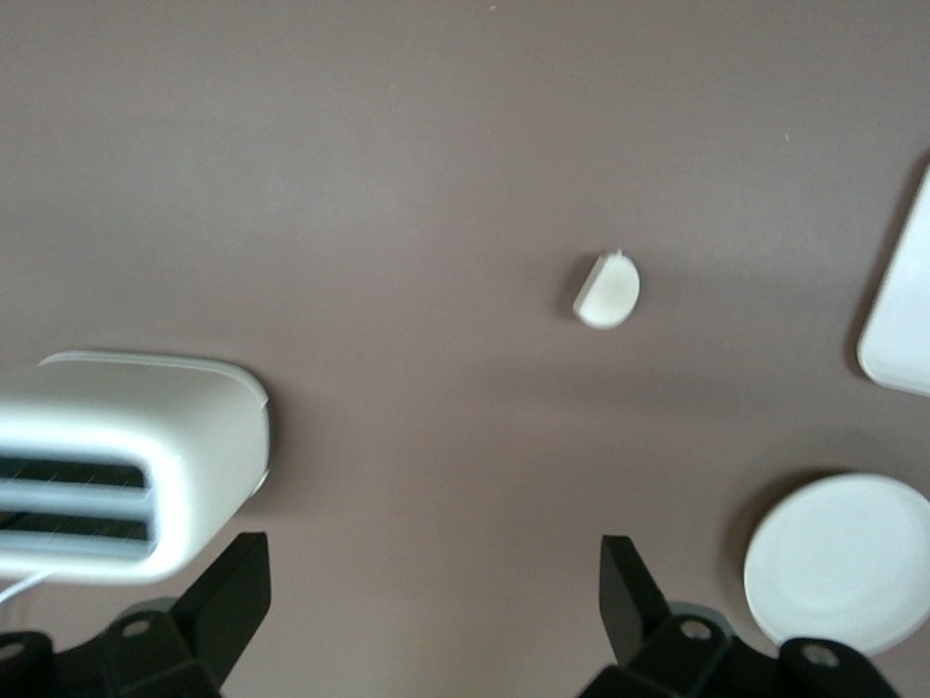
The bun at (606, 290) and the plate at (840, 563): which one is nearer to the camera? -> The nearer one is the bun.
